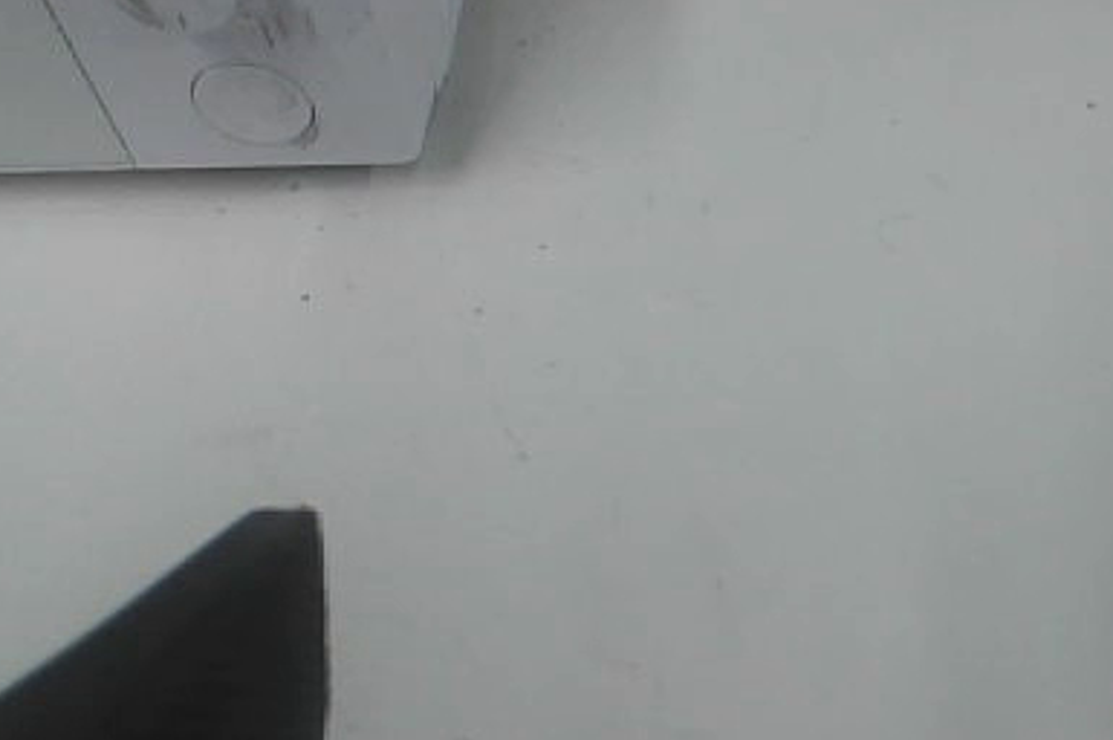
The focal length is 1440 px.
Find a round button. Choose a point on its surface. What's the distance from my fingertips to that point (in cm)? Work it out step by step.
Where the fingertips would meet: pixel (741, 606), depth ≈ 12.0 cm
Round button: pixel (255, 105), depth ≈ 44.4 cm
Ahead = object depth - fingertip depth = 44.4 - 12.0 = 32.4 cm
Right of the fingertips ≈ -14.8 cm
Down from the fingertips ≈ -7.0 cm
Total distance = √(ahead² + right² + down²) = √(32.4² + (-14.8)² + (-7.0)²) = 36.3 cm
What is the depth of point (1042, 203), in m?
0.47
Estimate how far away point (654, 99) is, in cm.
50.5
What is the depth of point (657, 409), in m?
0.42
